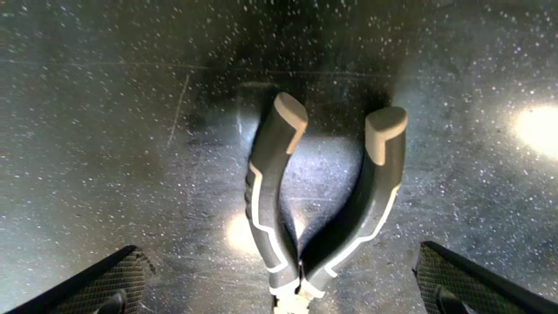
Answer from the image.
Question: Measured only along the gripper's pointing direction, how far away from the fingertips is the pliers @ x=301, y=276? Round it. Answer in a sentence.
Answer: Depth-wise, along the approach, the pliers @ x=301, y=276 lies in front of the fingers by 3 cm.

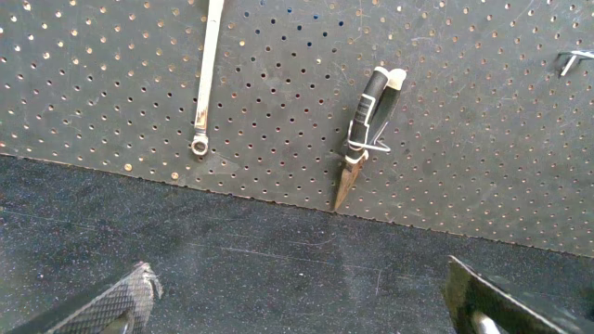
Question: Measured only along the gripper's pointing direction, how far away from the fingertips is the slim silver wrench @ x=211, y=32? Round it. Answer in a sentence.
Answer: Depth-wise, along the approach, the slim silver wrench @ x=211, y=32 lies in front of the fingers by 24 cm.

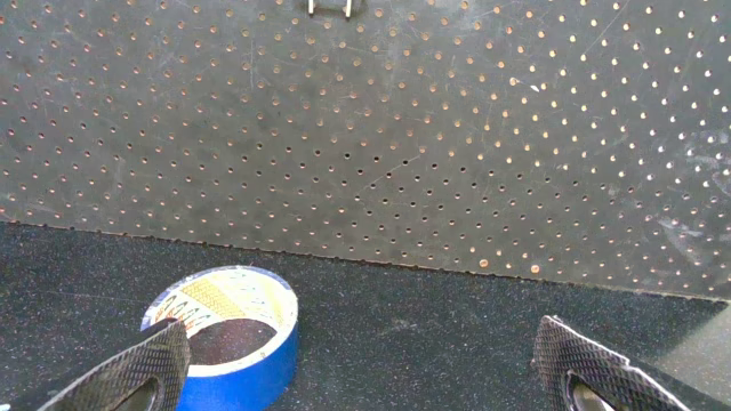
Question: Measured only along the gripper's pointing direction, how far away from the fingertips is the tape roll @ x=237, y=291? Round it. Answer in a sentence.
Answer: Depth-wise, along the approach, the tape roll @ x=237, y=291 lies in front of the fingers by 13 cm.

